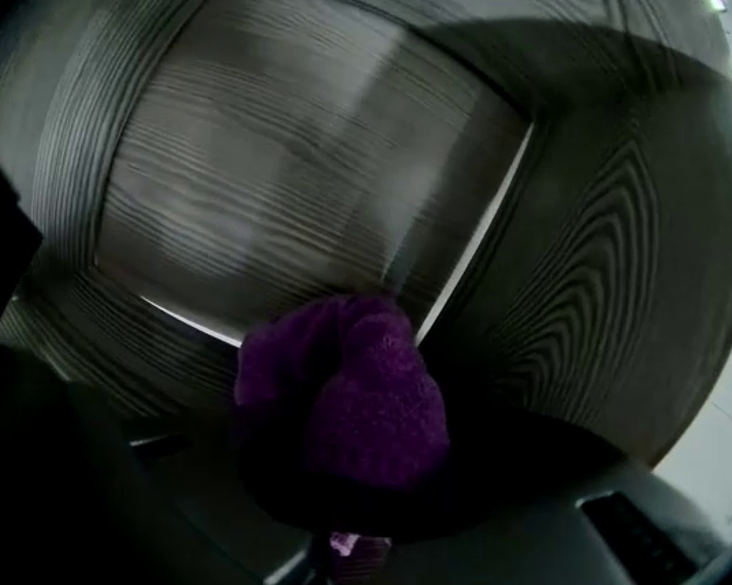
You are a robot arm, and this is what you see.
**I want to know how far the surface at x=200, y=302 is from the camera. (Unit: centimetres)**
14.4 cm

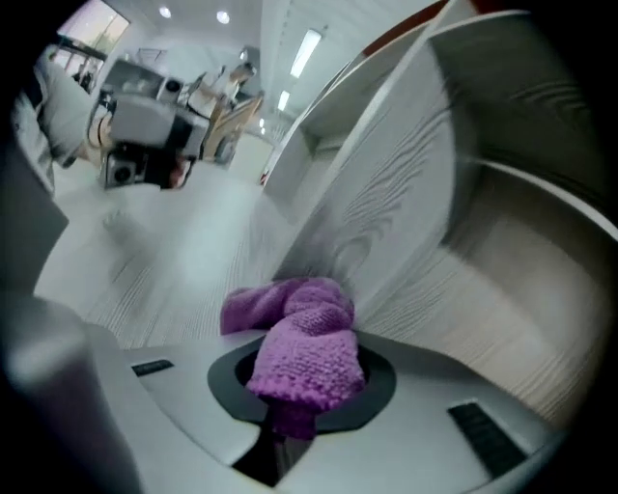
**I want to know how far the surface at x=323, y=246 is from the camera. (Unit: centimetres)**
9.7 cm

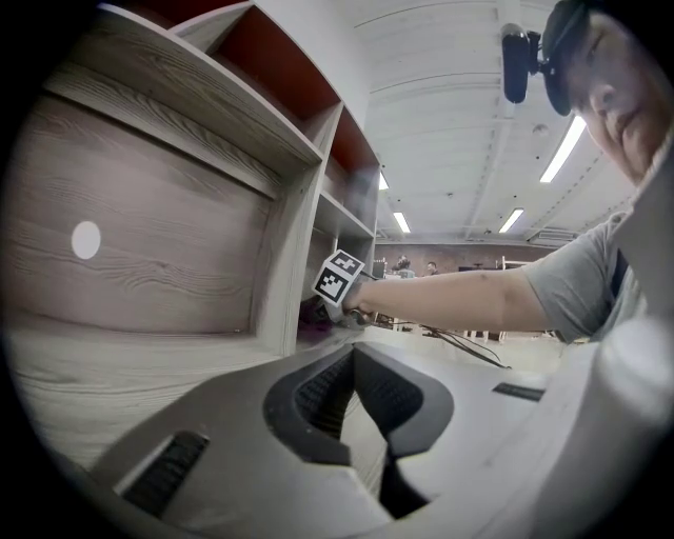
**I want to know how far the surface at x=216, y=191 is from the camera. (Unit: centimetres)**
21.1 cm

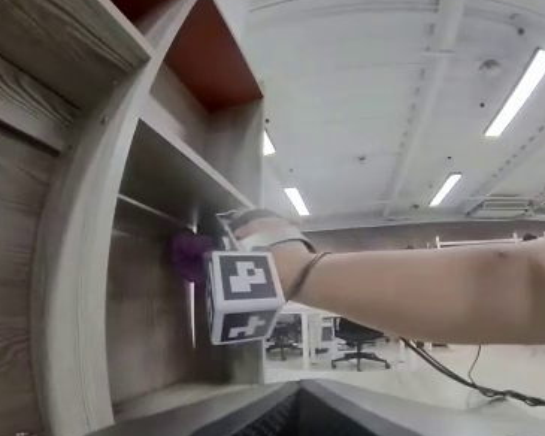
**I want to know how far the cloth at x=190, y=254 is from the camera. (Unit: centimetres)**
31.9 cm

